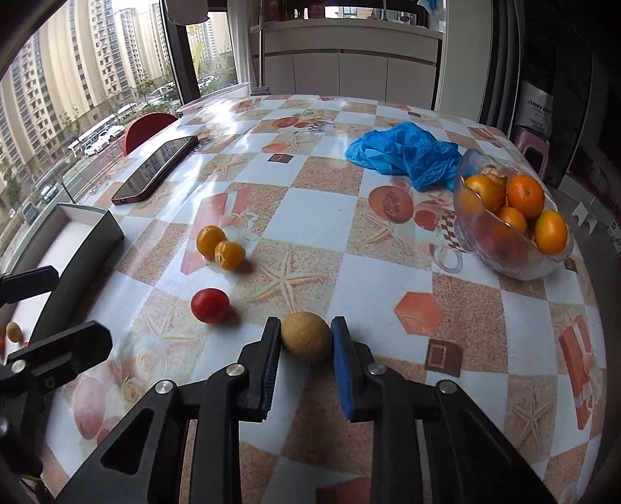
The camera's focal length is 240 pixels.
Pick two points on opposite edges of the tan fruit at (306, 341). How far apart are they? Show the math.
Physical size ≈ 2.6 cm
Opposite edges: (305, 310), (307, 363)
Size in pixels = √((307 - 305)² + (363 - 310)²) = 53 px
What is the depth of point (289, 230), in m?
0.18
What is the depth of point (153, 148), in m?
0.34
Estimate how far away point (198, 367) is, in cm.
12.0
